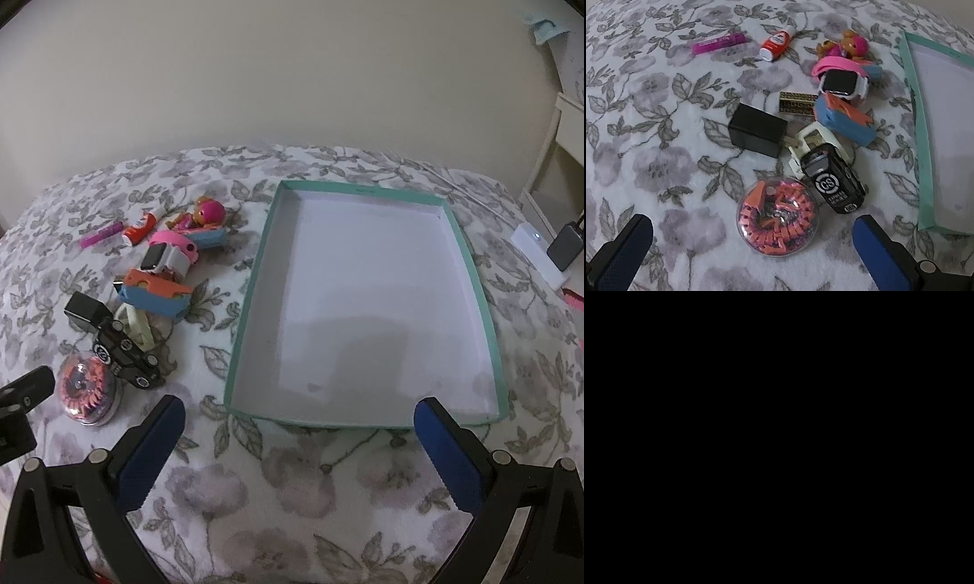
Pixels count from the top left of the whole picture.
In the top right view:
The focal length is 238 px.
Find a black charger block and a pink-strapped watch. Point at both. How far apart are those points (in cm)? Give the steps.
Black charger block: pixel (757, 131), depth ~ 21.7 cm
Pink-strapped watch: pixel (841, 79), depth ~ 22.8 cm
Difference in the image plane ~ 10.5 cm
Depth difference = 22.8 - 21.7 = 1.1 cm
Distance = sqrt(difference in the image plane**2 + depth difference**2) = sqrt(10.5**2 + 1.1**2) = 10.6 cm
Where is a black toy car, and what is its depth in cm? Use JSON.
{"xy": [831, 179], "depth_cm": 17.7}
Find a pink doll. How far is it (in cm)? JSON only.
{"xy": [845, 46], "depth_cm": 28.0}
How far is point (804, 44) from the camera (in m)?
0.321
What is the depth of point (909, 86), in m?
0.267
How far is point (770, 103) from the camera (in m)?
0.277
